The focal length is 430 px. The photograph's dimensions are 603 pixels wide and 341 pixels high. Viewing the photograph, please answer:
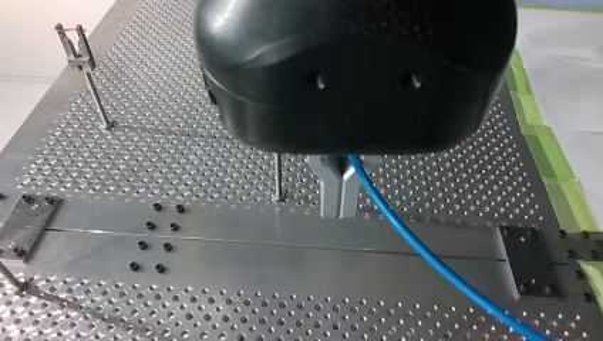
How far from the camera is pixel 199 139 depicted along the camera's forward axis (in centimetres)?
66.3

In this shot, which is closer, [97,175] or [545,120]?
[97,175]

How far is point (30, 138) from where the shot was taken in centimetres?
65.2

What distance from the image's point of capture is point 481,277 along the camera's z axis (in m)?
0.52

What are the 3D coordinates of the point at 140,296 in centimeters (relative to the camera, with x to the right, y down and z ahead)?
(-18.8, 12.7, 49.2)

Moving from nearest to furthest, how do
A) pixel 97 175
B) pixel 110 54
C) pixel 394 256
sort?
1. pixel 394 256
2. pixel 97 175
3. pixel 110 54

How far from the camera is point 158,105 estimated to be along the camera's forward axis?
71.4 cm

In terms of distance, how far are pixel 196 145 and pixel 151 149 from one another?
6.6 cm

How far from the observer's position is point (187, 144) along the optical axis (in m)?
0.66

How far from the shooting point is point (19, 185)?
0.59 meters

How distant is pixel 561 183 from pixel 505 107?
173 millimetres

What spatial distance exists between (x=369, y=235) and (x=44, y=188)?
442 mm

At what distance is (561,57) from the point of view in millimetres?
849

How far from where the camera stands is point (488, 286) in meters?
0.51

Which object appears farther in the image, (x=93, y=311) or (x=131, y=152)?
(x=131, y=152)

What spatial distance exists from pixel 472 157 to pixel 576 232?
0.555 feet

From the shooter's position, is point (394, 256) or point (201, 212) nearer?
point (394, 256)

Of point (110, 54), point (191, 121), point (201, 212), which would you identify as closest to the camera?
point (201, 212)

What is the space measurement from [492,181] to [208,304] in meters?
0.42

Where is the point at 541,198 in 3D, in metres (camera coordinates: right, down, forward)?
(0.327, 0.020, 0.605)

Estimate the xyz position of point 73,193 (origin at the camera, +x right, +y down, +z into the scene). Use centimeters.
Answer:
(-31.4, 1.3, 58.4)

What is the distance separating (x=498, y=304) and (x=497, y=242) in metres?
0.09

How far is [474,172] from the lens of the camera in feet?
2.07
